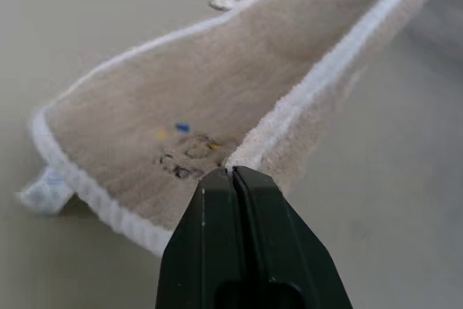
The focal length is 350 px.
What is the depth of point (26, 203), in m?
0.203
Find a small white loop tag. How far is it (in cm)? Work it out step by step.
Position in the image: (45, 192)
Opposite edges: (30, 210), (63, 179)
Apparent size = √((63 − 30)² + (210 − 179)²) = 45 px
Real size ≈ 2.6 cm
Distance from the camera = focal length × real size / apparent size = 350 × 2.6 / 45 = 20.2 cm
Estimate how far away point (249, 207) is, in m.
0.072
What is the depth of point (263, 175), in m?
0.084
